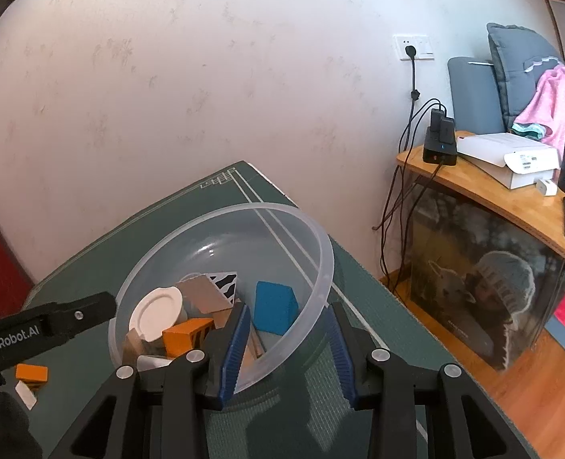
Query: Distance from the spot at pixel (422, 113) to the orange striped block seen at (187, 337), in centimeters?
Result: It comes to 83.2 cm.
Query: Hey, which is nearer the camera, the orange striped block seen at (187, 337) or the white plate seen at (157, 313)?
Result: Pretty sure it's the orange striped block.
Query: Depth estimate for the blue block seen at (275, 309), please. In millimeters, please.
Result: About 171 mm.
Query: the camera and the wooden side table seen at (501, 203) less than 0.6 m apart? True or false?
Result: true
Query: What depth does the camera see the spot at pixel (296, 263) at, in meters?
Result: 0.230 m from the camera.
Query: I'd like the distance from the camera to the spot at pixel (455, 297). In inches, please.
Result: Its depth is about 23.8 in.
